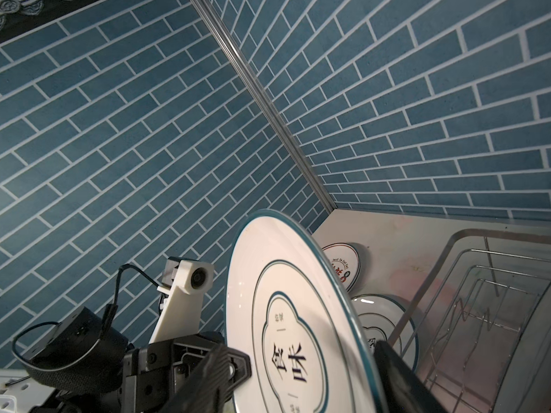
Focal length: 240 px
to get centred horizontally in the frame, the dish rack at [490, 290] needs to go left.
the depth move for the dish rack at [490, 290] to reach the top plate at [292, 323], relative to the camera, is closer
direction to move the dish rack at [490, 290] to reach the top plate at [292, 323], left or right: left
